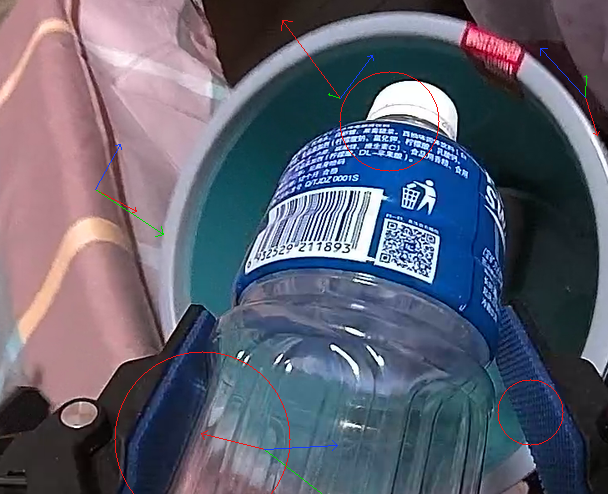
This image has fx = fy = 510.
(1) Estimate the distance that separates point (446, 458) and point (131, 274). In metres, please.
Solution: 0.204
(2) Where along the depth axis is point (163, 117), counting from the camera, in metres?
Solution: 0.415
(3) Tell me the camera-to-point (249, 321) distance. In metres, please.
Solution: 0.104
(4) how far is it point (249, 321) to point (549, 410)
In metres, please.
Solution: 0.060
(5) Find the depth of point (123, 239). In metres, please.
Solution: 0.268
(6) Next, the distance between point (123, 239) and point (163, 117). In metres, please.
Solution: 0.183
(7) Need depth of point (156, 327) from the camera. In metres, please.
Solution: 0.256
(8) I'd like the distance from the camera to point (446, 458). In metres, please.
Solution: 0.091
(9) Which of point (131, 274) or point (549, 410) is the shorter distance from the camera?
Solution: point (549, 410)
